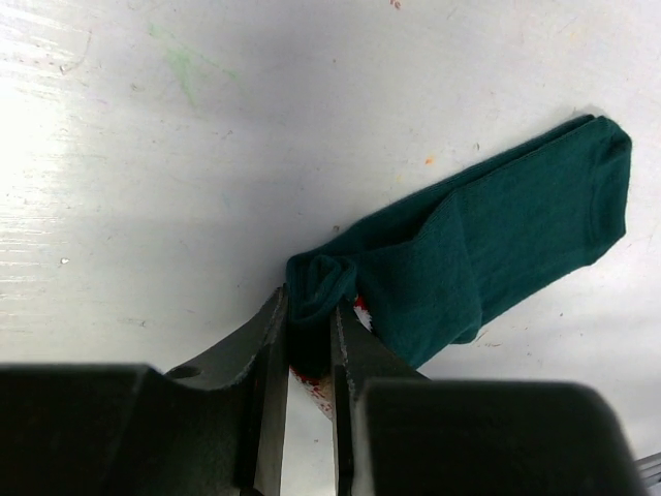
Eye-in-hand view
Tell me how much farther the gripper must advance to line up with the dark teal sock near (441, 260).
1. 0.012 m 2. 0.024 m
2.
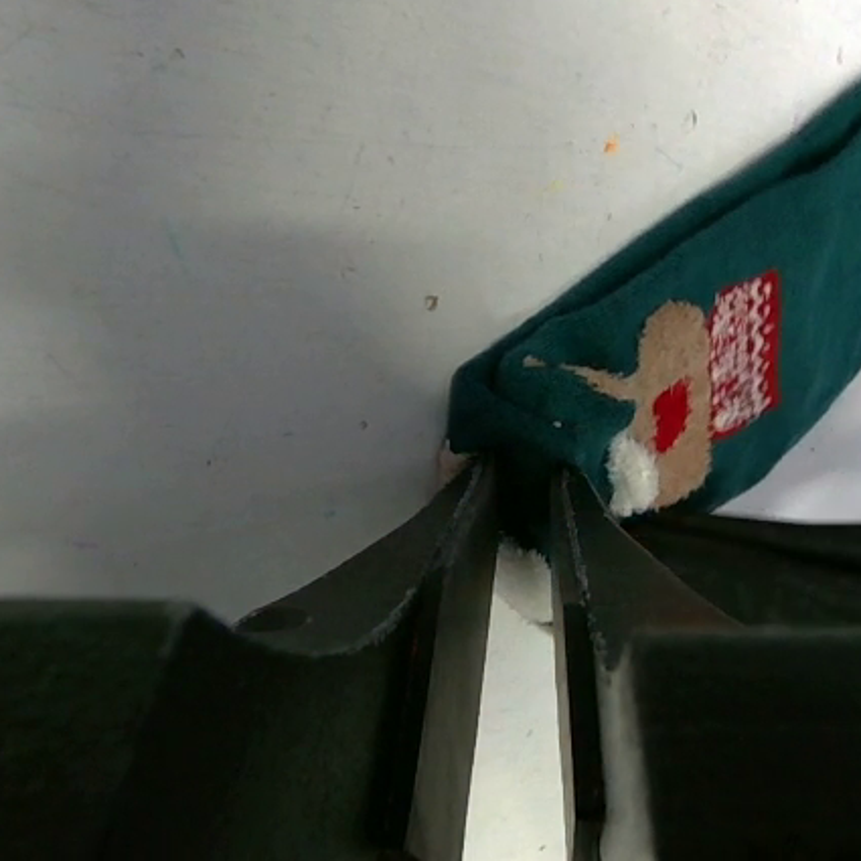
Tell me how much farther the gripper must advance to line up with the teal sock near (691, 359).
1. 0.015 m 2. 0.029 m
2.
